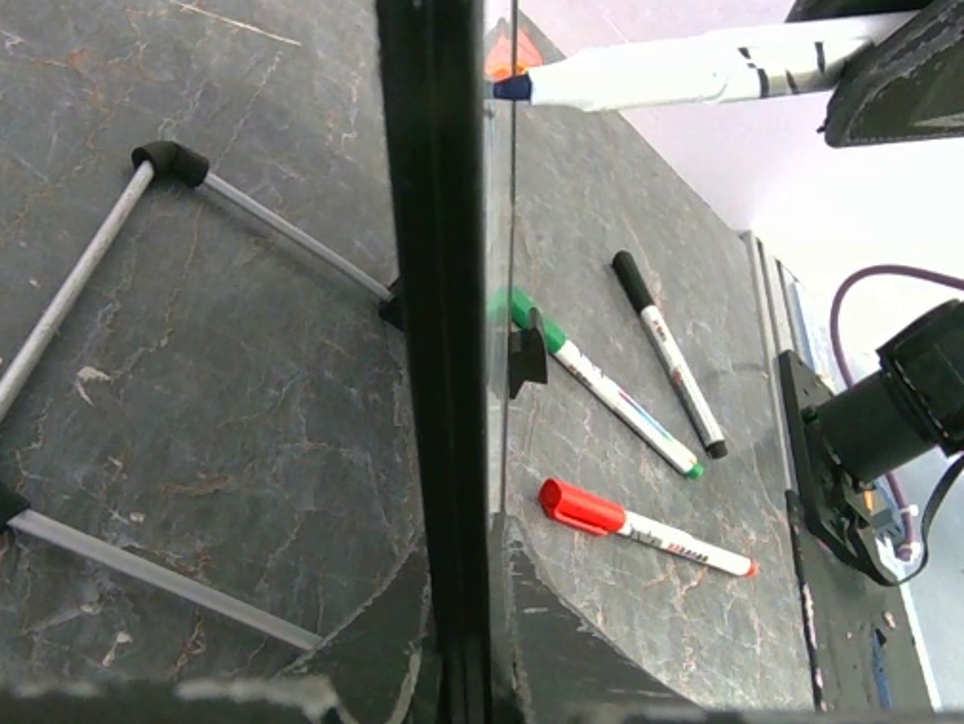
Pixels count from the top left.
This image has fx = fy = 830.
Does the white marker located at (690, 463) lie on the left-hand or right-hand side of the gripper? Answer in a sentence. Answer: I'm going with right.
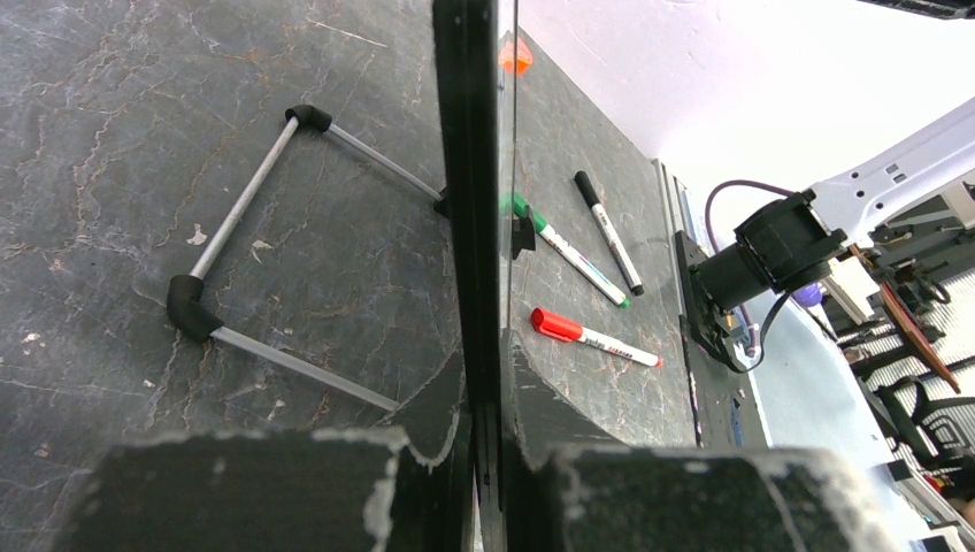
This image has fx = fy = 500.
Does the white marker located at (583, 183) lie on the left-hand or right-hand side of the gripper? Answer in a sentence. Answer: I'm going with right.
